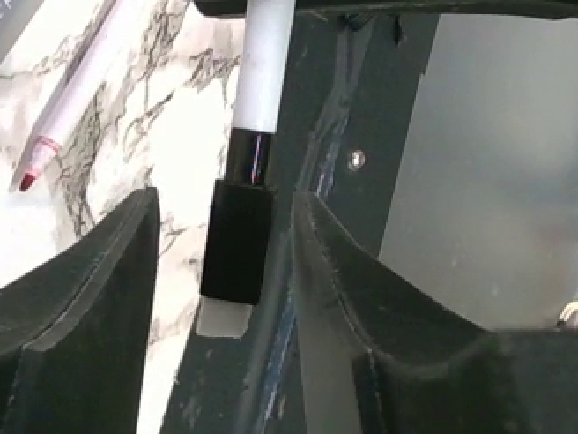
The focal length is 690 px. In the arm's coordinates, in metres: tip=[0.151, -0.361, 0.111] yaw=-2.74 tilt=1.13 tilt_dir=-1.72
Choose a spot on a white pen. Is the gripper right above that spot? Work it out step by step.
White pen: pixel (57, 126)
Where the gripper would land: (5, 179)
Error right in the picture: about 0.014 m
Error up in the picture: about 0.017 m
Picture right, in the arm's axes = (cos(yaw), sin(yaw)) = (cos(-2.74), sin(-2.74)) = (-0.920, -0.391)
Picture up, in the arm's axes = (-sin(yaw), cos(yaw)) = (0.391, -0.920)
Move = error right * picture right + error up * picture up = 0.014 * (-0.920, -0.391) + 0.017 * (0.391, -0.920) = (-0.006, -0.021) m
New position = tip + move = (0.151, -0.361) + (-0.006, -0.021) = (0.145, -0.382) m
Distance to move = sqrt((-0.006)^2 + (-0.021)^2) = 0.022 m
Lined up (within 0.02 m)? 0.022 >= 0.02, so no
